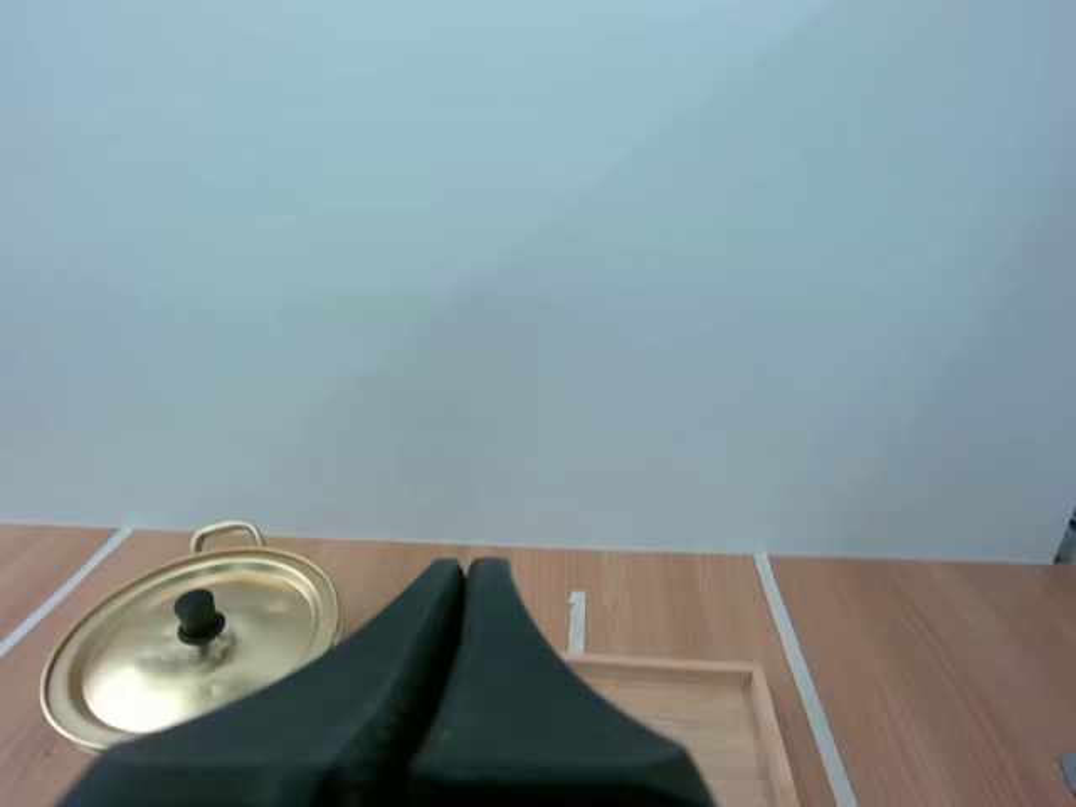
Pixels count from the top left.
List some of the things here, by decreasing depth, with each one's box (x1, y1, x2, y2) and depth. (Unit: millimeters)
wooden tray: [565, 656, 799, 807], 432 mm
gold pot with lid: [40, 521, 341, 752], 411 mm

